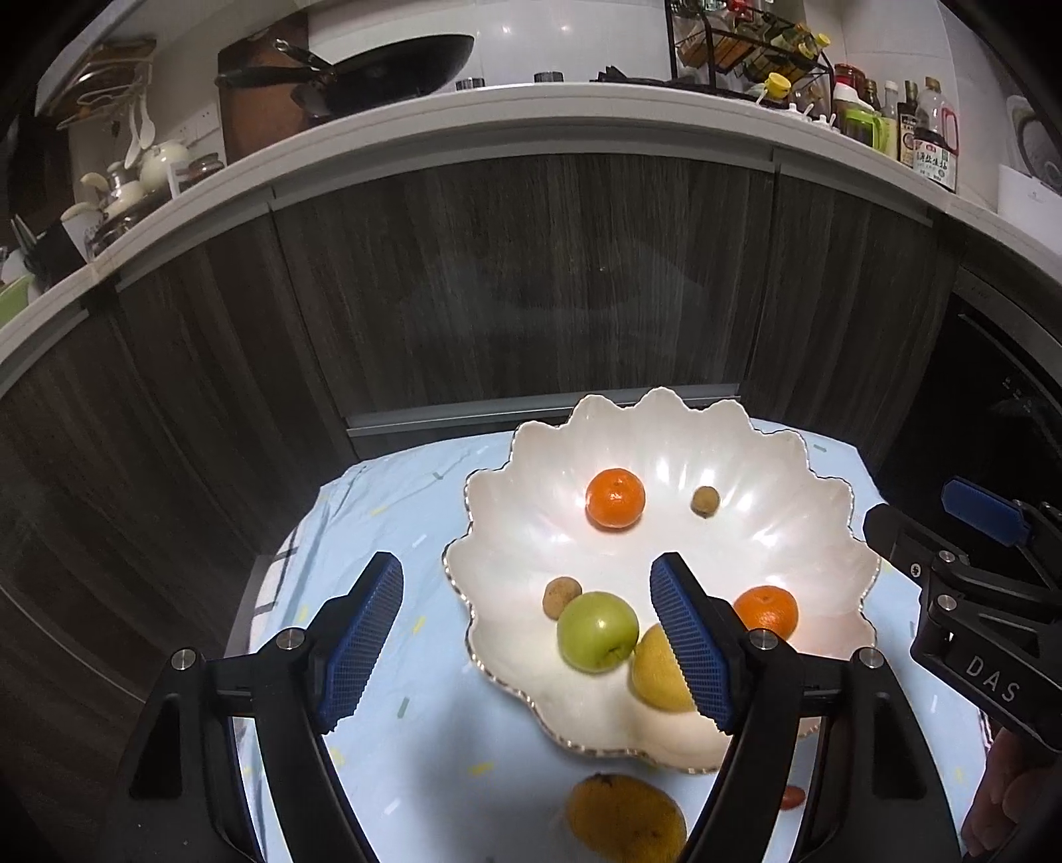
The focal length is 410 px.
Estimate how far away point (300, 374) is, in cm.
48.5
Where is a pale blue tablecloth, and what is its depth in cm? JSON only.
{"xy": [412, 637], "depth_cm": 25.0}
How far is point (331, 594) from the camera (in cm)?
27.5
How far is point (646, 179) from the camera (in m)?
0.348
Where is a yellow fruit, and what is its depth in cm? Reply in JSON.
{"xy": [654, 671], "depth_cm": 18.2}
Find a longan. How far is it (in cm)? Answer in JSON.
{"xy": [561, 595], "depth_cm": 24.0}
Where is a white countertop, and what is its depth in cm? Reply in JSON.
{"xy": [531, 107], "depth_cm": 27.9}
